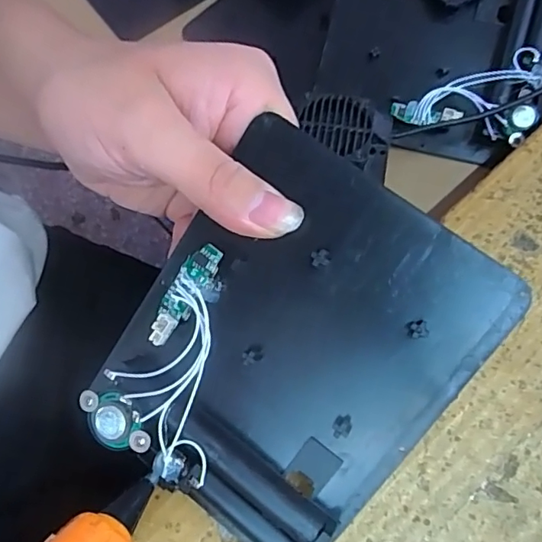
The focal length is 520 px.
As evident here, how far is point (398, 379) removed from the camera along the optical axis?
17.4 cm

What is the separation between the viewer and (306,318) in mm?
183

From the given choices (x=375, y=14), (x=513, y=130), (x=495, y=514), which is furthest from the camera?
(x=375, y=14)

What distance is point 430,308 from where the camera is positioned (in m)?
0.171

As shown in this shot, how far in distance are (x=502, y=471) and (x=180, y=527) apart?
129 millimetres

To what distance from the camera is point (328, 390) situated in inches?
7.15

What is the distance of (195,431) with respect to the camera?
0.594 feet

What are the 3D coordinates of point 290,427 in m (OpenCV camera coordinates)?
(0.007, 0.058, 0.184)

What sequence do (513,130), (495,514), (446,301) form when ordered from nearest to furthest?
(446,301), (495,514), (513,130)

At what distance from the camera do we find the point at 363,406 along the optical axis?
0.582ft

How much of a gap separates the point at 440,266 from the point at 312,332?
1.90 inches

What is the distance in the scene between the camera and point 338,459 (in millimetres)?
176

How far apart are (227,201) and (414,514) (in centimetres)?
13.7

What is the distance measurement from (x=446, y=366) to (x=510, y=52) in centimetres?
23.5

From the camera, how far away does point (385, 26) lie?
338 mm

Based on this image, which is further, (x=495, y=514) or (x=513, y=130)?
(x=513, y=130)

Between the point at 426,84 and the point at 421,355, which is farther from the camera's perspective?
the point at 426,84

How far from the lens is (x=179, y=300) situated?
0.184 m

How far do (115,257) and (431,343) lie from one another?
361 millimetres

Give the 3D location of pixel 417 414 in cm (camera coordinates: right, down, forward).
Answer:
(5.0, 4.9, 17.1)

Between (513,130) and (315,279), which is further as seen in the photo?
(513,130)

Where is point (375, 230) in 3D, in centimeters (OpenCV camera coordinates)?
(3.5, -1.2, 17.5)

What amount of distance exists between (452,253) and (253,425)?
92 millimetres
